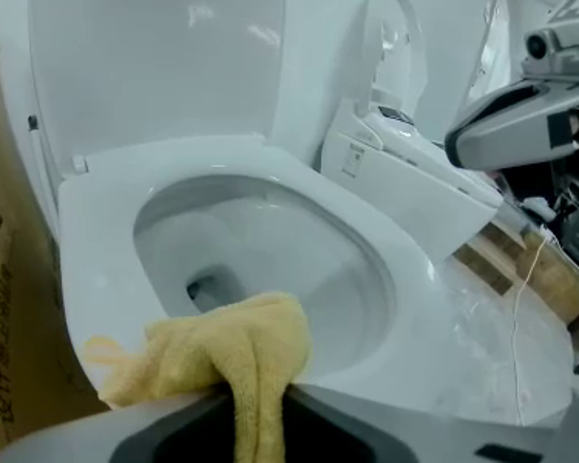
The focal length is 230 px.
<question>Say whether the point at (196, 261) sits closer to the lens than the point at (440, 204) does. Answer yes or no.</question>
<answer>Yes.</answer>
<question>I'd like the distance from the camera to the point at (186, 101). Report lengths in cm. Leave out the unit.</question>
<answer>30.1</answer>
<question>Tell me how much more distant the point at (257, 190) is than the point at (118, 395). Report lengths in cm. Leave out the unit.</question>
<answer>30.9</answer>
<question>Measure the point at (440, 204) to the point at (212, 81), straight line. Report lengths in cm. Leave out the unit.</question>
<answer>68.1</answer>
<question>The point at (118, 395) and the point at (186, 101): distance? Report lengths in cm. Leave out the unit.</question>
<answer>35.9</answer>
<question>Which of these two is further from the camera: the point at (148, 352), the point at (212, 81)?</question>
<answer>point at (212, 81)</answer>
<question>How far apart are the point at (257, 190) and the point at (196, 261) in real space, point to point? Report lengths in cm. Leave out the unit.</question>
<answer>16.5</answer>
